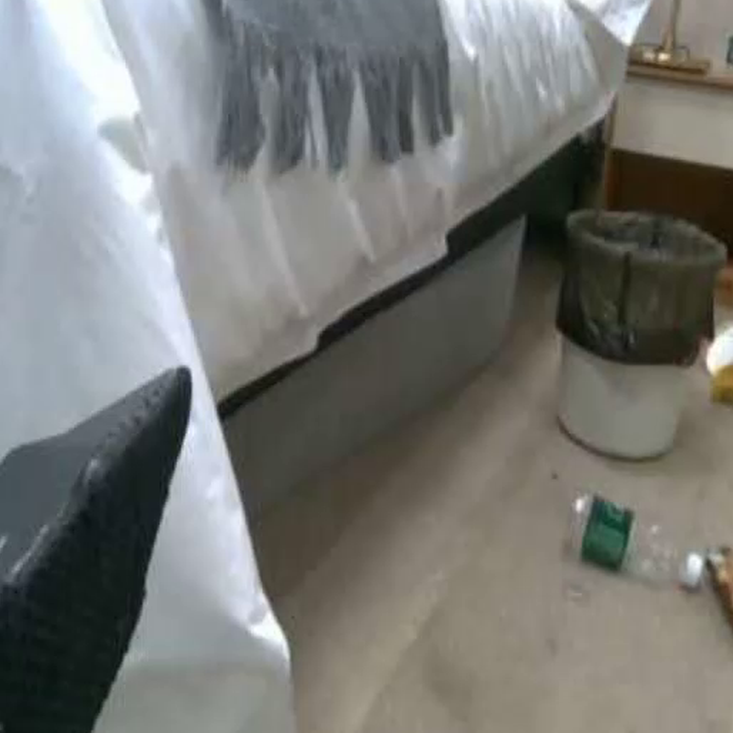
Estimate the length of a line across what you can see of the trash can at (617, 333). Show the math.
Real size: about 21.1 cm
Edges: (558, 327), (700, 342)
Apparent size = sqrt((700 - 558)^2 + (342 - 327)^2) = 143 px
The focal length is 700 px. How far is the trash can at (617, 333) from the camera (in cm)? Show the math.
Distance from the camera = focal length * real size / apparent size = 700 * 21.1 / 143 = 103.3 cm
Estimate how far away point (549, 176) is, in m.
1.628
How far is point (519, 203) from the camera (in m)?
1.456
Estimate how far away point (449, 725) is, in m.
0.657
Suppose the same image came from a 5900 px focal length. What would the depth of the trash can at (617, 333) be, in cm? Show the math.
Distance from the camera = focal length * real size / apparent size = 5900 * 21.1 / 143 = 870.6 cm
